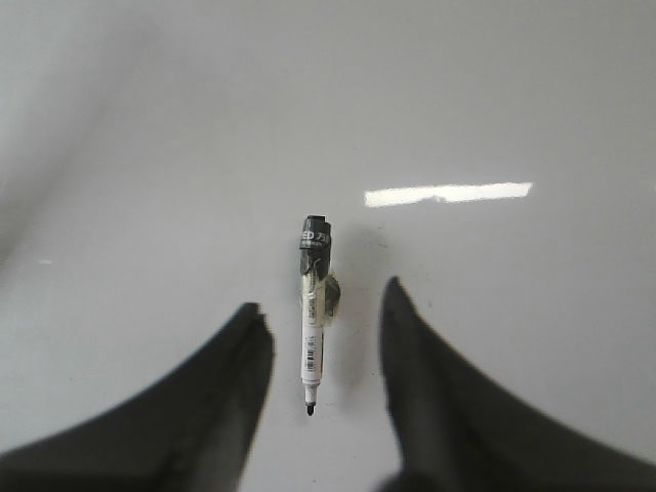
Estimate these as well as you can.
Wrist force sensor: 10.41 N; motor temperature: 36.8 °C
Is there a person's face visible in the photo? No, there isn't.
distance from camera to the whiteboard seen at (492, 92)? About 14.5 inches from the camera.
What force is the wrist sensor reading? 10.41 N
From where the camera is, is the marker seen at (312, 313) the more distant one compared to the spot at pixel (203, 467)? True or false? True.
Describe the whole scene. A white marker with a black cap end and a dark tip stands out against a plain, pale grey surface. Two dark, out-of-focus gripper fingers reach in from the bottom, one on either side of the marker's lower part. A bright strip of light is reflected on the surface above and to the right.
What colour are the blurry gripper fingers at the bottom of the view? The gripper fingers are dark grey or black.
